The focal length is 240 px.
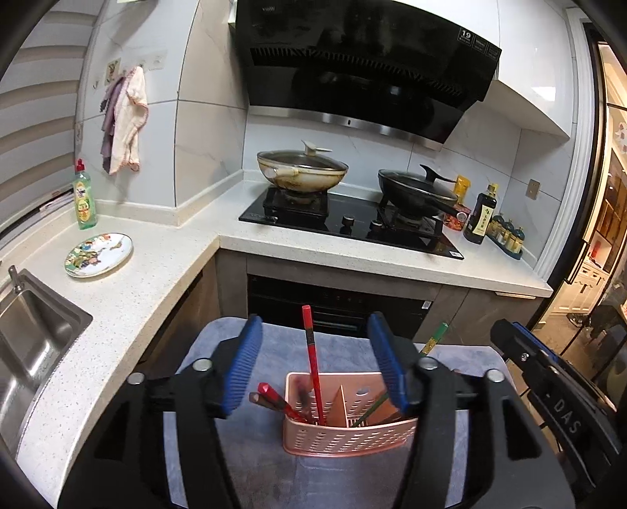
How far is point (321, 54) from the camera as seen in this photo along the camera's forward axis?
2.013 feet

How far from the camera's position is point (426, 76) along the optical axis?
1.914ft

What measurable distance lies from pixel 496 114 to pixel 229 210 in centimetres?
138.1

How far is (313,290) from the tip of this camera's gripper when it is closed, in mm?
574

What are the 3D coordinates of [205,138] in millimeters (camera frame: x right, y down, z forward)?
(-351, -371, 656)

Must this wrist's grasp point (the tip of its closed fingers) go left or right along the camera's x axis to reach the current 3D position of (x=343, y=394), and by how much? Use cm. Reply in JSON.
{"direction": "right", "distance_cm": 3.2}

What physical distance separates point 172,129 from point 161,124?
0.147ft

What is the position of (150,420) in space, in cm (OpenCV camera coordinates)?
(-5.7, 5.8, 5.4)

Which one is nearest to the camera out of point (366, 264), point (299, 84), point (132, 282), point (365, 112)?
point (132, 282)

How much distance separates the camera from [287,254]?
625 millimetres

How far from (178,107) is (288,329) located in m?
0.599

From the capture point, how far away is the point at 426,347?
228 mm

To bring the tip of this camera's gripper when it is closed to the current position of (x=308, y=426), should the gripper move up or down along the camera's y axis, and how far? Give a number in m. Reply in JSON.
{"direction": "down", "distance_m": 0.122}

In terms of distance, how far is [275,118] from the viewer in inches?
38.08

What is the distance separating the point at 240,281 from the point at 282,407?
0.586 meters

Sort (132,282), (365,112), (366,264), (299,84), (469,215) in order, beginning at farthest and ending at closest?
(469,215) > (365,112) > (299,84) > (366,264) > (132,282)

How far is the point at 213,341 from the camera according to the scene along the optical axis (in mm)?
401

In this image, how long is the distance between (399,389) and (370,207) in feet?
3.195

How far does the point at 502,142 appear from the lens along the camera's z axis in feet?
2.955

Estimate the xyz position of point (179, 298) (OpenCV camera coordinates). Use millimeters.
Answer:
(-276, 92, 434)

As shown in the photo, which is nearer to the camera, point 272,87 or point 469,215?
point 272,87

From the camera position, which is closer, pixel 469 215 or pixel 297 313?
pixel 297 313

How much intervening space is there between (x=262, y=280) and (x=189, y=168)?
0.404 metres

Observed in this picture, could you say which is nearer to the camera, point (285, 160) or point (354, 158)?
point (285, 160)

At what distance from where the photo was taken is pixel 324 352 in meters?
0.420

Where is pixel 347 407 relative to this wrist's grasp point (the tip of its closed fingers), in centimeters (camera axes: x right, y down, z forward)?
(4.5, 17.0, 14.2)

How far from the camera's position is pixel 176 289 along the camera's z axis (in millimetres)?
420
